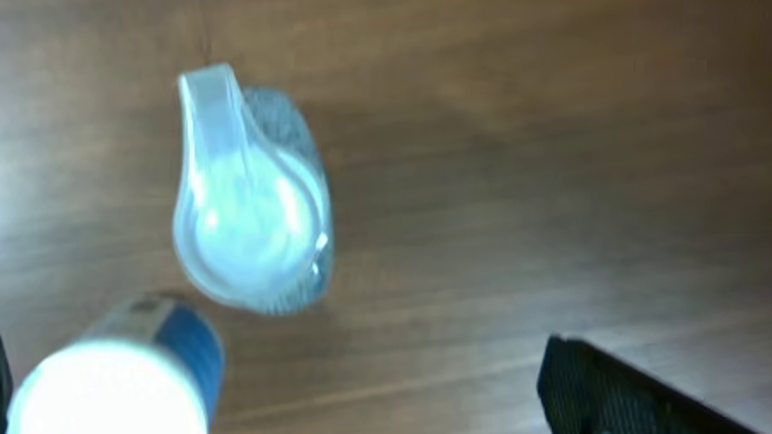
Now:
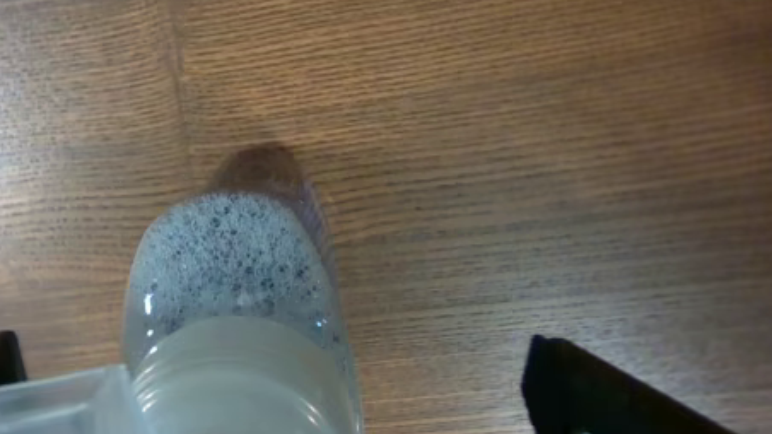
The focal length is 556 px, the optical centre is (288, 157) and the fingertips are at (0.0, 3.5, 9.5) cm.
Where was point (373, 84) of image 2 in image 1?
[342, 58]
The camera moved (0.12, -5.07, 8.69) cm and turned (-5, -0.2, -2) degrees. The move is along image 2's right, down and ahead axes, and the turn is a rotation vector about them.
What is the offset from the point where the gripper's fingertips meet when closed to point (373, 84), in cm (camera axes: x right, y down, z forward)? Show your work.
Match in image 1: (342, 58)
Lens distortion: small
Corrected for the turn = (342, 58) rotated by (5, 0.2, 2) degrees = (349, 9)
Parallax in y = 9 - 84 = -75 px
Pixels from centre = 9 - 157 = -148 px
Depth = (focal length × move down - pixels from centre × move ahead) / parallax = (556 × (-5.07) - (-148) × 8.69) / (-75) = (-2818.92 - (-1286.12)) / (-75) = -1532.8 / (-75) = 20.4 cm
Right of the camera = (x - centre x) × depth / focal length = (373 - 288) × 20.4 / 556 = 3.1 cm
Down from the camera = (y - centre y) × depth / focal length = (84 - 157) × 20.4 / 556 = -2.7 cm
Offset = (right, down, depth) - fingertips = (3.1, -2.7, 20.4) - (0.0, 3.5, 9.5) = (3.1, -6.2, 10.9) cm
Between the fingers? no
